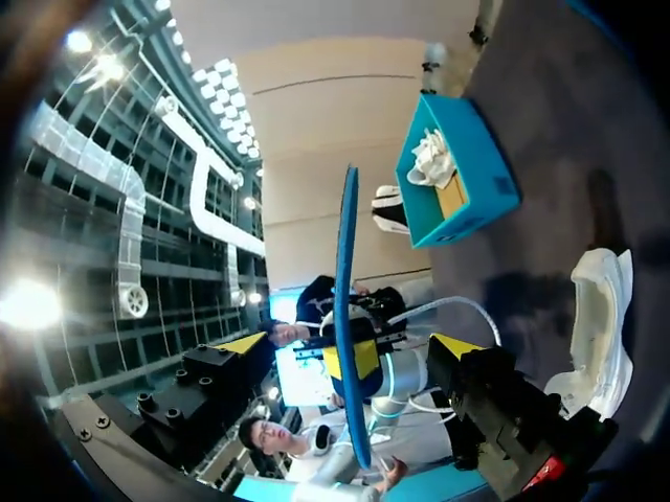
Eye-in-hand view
I want to know how far pixel 316,176 is from pixel 333,105. (Unit: cm) Tell me briefly. A straight line from pixel 316,176 to pixel 333,105 would be 77cm long.
I want to know how far pixel 500,276 is from pixel 382,220. (Unit: cm) Tell me briefly. A straight line from pixel 500,276 to pixel 382,220 would be 146cm long.
I want to know how far pixel 535,289 is from pixel 191,318. (Unit: cm) Tell me briefly. A straight line from pixel 535,289 to pixel 191,318 would be 710cm long.
Camera-to-pixel 535,289 range in cm? Tell me briefly. Pixel 535,289 is at a depth of 33cm.
